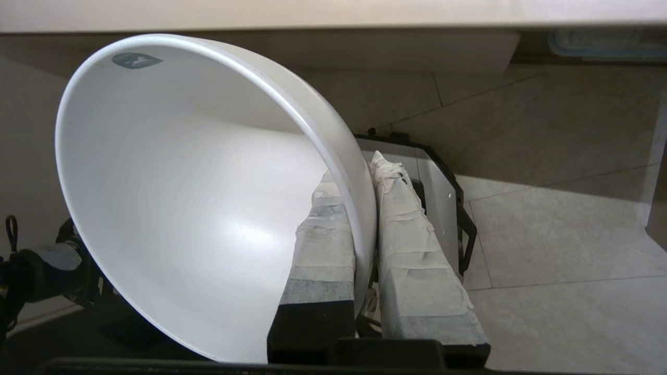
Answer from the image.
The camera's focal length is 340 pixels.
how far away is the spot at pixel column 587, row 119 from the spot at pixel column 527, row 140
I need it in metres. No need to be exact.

Approximately 0.16 metres.

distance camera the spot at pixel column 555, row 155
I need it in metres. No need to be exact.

The spot at pixel column 555, row 155 sits about 1.02 metres away.

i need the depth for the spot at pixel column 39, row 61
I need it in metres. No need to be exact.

I'd say 0.70 metres.

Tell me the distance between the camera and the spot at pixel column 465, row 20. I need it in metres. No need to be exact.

It's 0.24 metres away.

